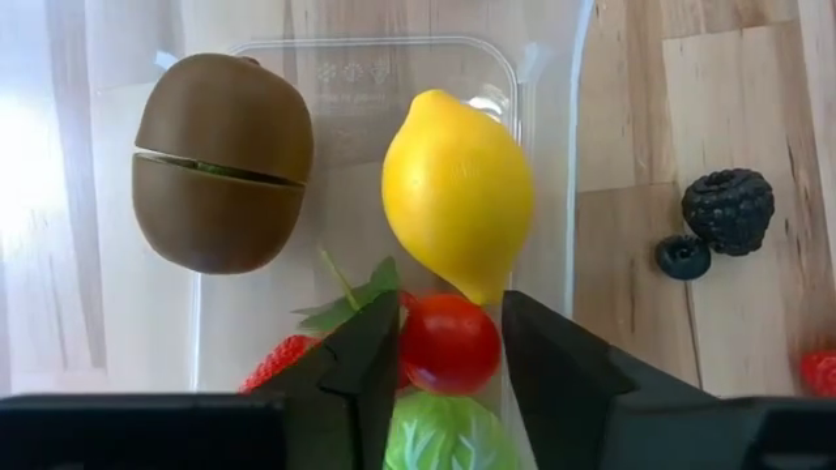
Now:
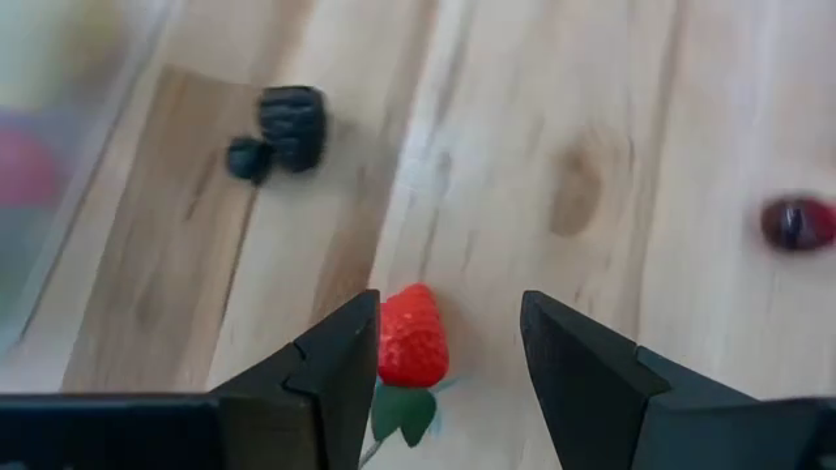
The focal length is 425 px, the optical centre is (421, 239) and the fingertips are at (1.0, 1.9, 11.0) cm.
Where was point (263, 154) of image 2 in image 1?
[702, 246]
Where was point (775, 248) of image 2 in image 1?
out of view
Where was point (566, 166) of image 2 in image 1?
out of view
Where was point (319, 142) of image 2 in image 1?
[767, 219]
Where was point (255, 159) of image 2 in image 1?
[698, 252]
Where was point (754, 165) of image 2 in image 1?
out of view
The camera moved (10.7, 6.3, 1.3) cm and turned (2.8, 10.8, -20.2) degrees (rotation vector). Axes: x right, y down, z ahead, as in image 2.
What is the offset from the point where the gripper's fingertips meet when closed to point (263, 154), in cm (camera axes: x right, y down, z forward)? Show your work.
Match in image 1: (702, 246)
Lens distortion: small
Corrected for the turn = (702, 246) rotated by (-2.8, -10.8, 20.2) degrees = (581, 340)
Parallax in x = 581 − 263 = 318 px
Pixels from centre = 581 − 421 = 160 px
Depth = (focal length × move right − pixels from centre × move ahead) / parallax = (425 × 10.7 − 160 × 1.3) / 318 = (4547.5 − 208) / 318 = 4339.5 / 318 = 13.6 cm
Right of the camera = (x − centre x) × depth / focal length = (263 − 421) × 13.6 / 425 = -5.1 cm
Down from the camera = (y − centre y) × depth / focal length = (154 − 239) × 13.6 / 425 = -2.7 cm
Offset = (right, down, depth) − fingertips = (-5.1, -2.7, 13.6) − (1.0, 1.9, 11.0) = (-6.1, -4.6, 2.6) cm
If I closed now, would that point be between the fingertips? no
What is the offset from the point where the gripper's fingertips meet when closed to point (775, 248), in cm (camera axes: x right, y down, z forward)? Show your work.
Match in image 1: out of view, so can't triangulate
Estimated depth ≈ 15.8 cm
Right of the camera ≈ 13.4 cm
Down from the camera ≈ 0.3 cm
Offset = (right, down, depth) − fingertips = (13.4, 0.3, 15.8) − (1.0, 1.9, 11.0) = (12.4, -1.6, 4.8) cm
If I closed now, would that point be between the fingertips? no
